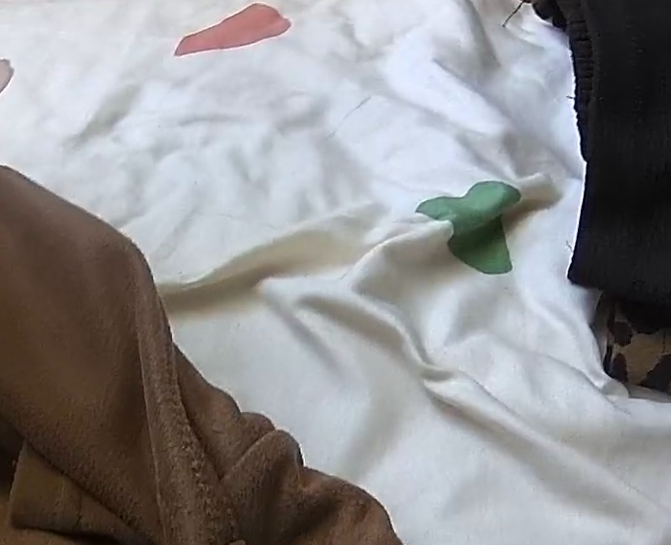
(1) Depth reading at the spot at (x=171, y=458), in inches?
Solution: 5.4 in.
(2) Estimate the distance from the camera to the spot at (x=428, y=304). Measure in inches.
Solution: 9.6 in or so.
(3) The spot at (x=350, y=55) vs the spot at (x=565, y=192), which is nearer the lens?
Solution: The spot at (x=565, y=192), it seems.
